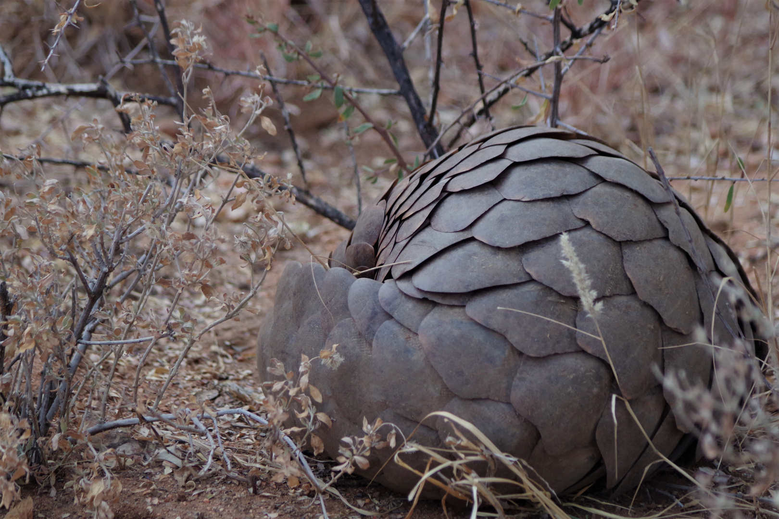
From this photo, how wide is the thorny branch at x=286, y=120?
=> 0.6 cm
